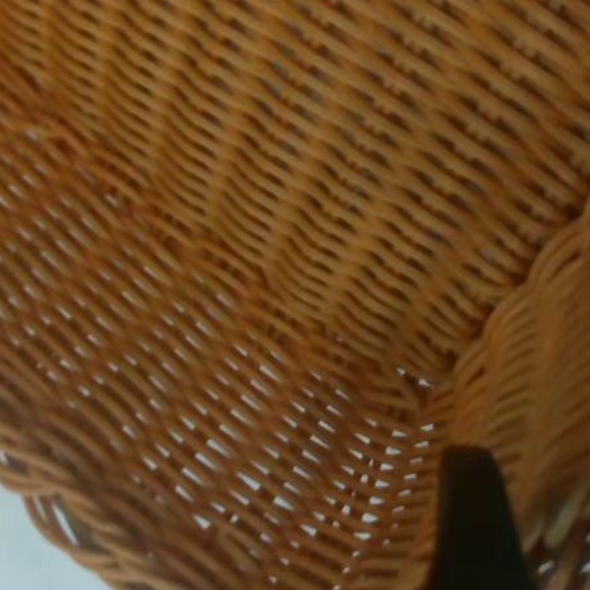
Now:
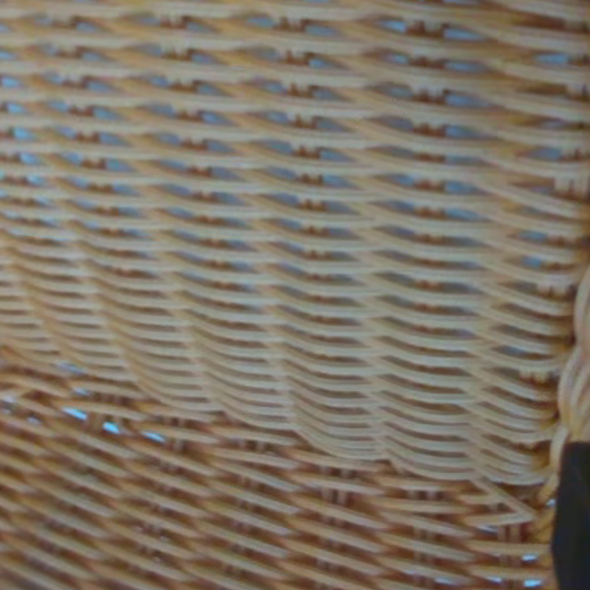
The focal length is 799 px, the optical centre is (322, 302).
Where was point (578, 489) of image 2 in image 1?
on the gripper
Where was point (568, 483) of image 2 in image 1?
on the gripper
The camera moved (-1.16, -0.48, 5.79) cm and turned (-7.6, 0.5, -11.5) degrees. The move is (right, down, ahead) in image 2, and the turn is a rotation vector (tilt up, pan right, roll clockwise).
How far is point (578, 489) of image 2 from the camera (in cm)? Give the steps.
In image 1: it moves with the camera, so can't triangulate
Estimated depth ≈ 11.3 cm
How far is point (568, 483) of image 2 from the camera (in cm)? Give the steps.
In image 1: it moves with the camera, so can't triangulate
Estimated depth ≈ 11.9 cm
